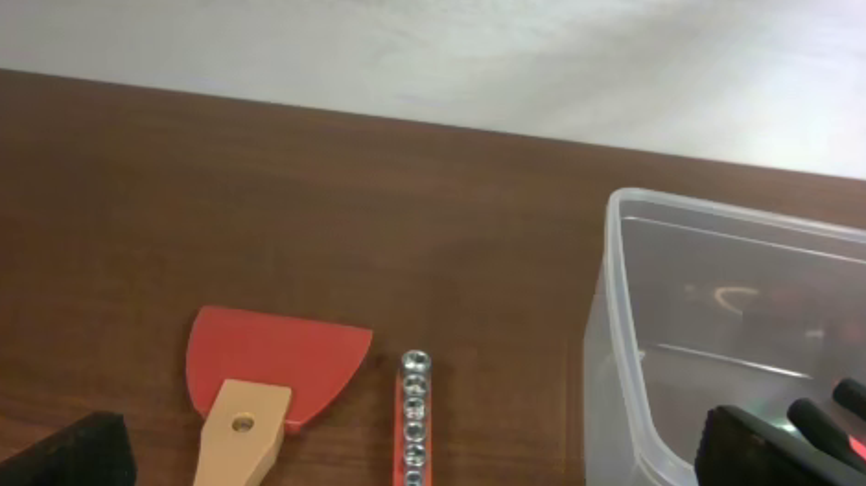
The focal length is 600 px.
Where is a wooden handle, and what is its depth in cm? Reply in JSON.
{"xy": [244, 422], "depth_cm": 27.5}
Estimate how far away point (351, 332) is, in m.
0.333
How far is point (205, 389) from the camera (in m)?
0.287
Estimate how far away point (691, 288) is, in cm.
34.6
